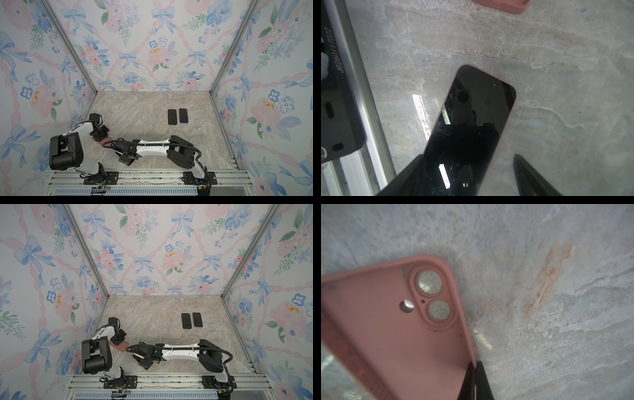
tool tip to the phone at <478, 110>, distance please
0.050 m
